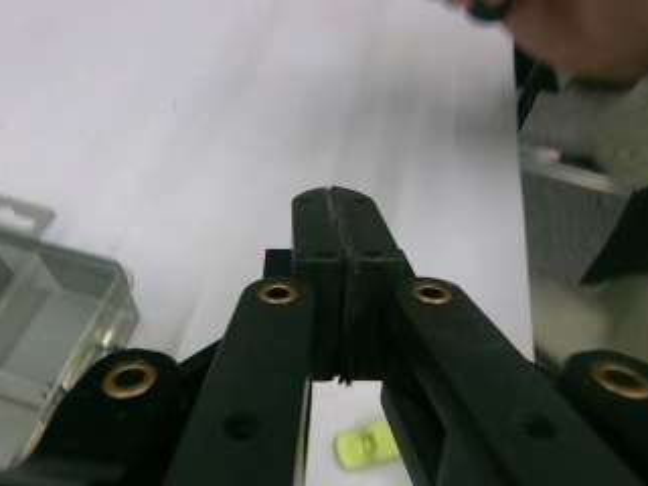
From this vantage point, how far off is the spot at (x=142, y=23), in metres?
I'd say 0.327 metres.
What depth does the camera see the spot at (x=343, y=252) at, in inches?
About 3.5 inches.
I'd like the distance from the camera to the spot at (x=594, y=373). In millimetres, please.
I'd say 63 millimetres.
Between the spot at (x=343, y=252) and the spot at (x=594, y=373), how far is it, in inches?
It comes to 1.8 inches.
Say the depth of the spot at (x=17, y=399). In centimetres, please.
The spot at (x=17, y=399) sits about 16.0 centimetres away.
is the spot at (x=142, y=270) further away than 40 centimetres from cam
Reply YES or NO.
NO
